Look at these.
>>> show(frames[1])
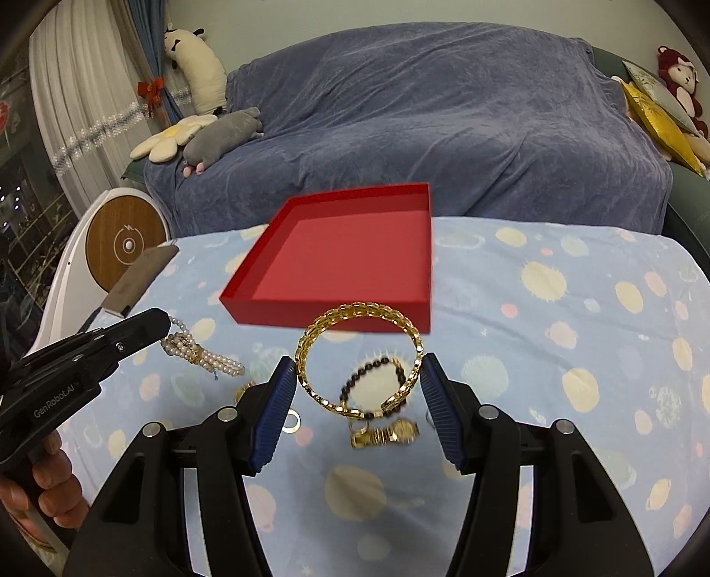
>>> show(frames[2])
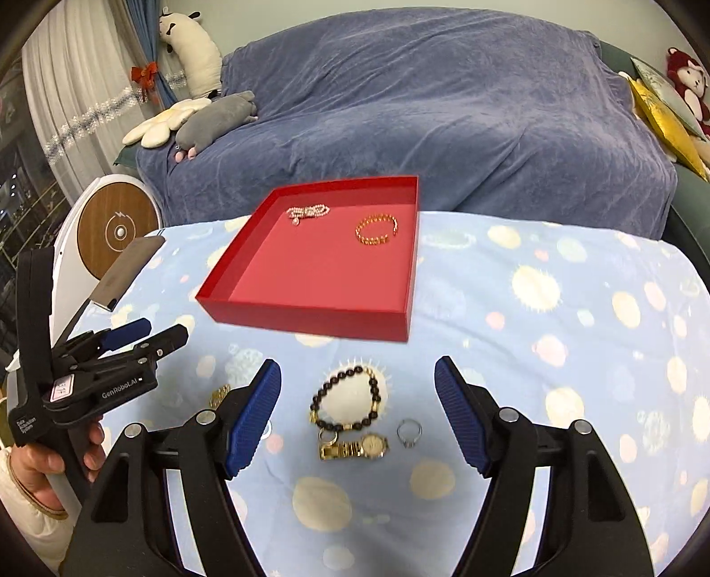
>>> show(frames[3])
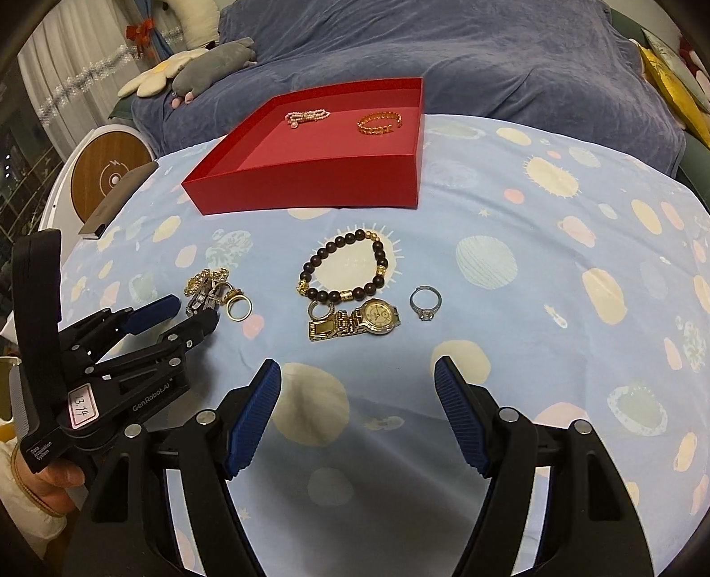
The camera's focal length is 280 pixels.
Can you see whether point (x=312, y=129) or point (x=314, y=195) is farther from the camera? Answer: Point (x=312, y=129).
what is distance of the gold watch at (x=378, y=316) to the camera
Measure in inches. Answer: 6.5 inches.
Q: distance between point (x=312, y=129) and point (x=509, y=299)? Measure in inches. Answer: 13.5 inches.
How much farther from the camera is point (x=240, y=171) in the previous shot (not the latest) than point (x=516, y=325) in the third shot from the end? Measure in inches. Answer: 24.8 inches.
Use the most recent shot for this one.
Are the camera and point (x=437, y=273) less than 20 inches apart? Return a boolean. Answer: True
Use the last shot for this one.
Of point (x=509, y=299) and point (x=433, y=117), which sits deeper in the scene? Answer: Point (x=433, y=117).
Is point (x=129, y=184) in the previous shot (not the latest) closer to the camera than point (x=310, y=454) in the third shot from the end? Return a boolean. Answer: False
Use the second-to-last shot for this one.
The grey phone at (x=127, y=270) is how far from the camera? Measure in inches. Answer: 17.5 inches.
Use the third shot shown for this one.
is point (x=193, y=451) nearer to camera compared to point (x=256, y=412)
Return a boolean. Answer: True
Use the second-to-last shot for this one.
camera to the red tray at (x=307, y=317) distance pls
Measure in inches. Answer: 10.1 inches.
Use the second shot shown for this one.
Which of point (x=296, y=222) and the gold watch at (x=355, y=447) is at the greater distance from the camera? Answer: Point (x=296, y=222).
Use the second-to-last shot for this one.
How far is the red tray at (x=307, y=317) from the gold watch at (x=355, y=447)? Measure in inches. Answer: 5.0 inches.
